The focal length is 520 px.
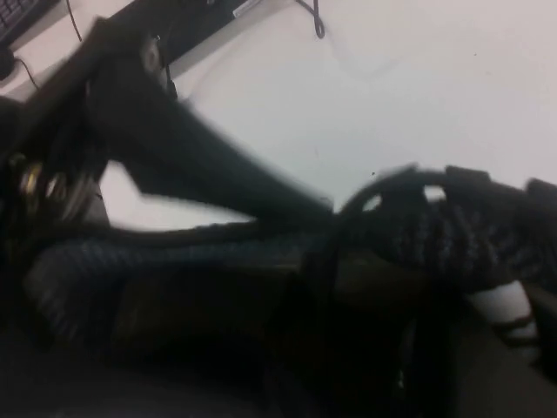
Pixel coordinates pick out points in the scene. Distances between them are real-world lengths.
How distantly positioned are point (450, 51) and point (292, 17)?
213 mm

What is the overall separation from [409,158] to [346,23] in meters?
0.216

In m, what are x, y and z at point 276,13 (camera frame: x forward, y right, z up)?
(0.681, 0.007, 0.260)

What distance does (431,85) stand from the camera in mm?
536

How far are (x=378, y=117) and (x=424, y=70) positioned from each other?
7.0 cm

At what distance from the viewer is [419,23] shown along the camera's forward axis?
58.3 centimetres

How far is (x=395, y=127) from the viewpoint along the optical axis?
1.726 ft

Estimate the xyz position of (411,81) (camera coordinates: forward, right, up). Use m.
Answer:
(0.548, 0.146, 0.139)

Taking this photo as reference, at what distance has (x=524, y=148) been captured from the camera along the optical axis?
465mm

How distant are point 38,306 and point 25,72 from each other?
2.159 feet

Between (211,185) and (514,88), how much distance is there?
43.7cm

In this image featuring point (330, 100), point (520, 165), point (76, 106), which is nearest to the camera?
point (76, 106)

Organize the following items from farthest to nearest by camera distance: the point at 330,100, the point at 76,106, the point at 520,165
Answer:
1. the point at 330,100
2. the point at 520,165
3. the point at 76,106

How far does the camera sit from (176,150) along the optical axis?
15.5cm

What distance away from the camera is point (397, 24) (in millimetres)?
594

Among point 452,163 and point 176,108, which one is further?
point 452,163

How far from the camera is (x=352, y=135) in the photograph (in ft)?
1.772

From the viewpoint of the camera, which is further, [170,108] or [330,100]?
[330,100]

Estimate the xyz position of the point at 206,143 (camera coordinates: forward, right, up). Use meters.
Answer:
(0.157, -0.019, 0.022)

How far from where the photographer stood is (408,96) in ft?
1.768

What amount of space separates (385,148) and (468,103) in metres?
0.088

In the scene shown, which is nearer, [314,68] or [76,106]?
[76,106]

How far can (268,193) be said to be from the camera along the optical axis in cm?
15.3
